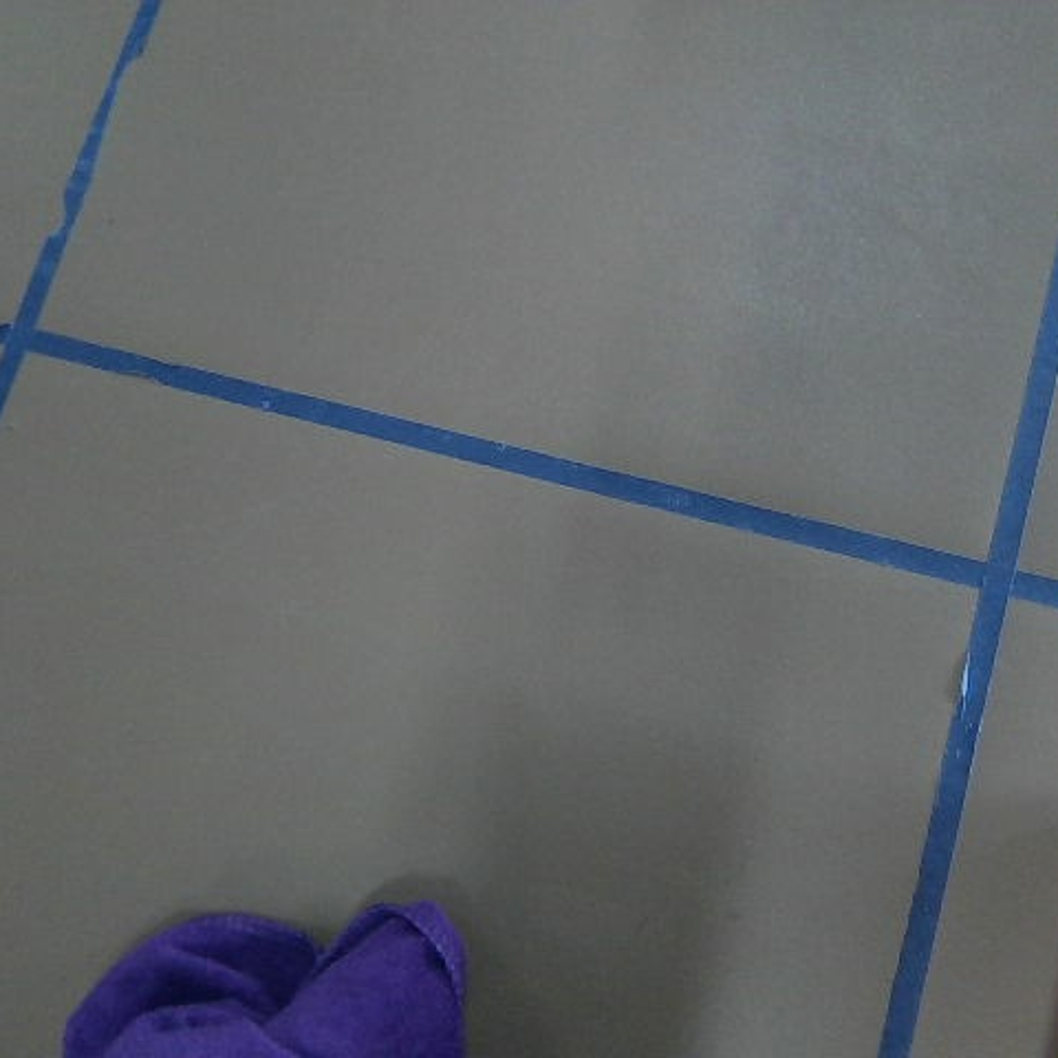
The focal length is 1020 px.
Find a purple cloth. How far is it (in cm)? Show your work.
Pixel: (225, 986)
Opposite edges: (102, 980), (463, 980)
Size in pixels = 463 - 102 = 361 px
Physical size ≈ 13.1 cm
Distance = focal length · physical size / size in pixels = 1020 · 13.1 / 361 = 37.0 cm
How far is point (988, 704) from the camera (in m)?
0.365
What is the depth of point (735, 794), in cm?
36.7
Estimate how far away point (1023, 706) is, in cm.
36.4
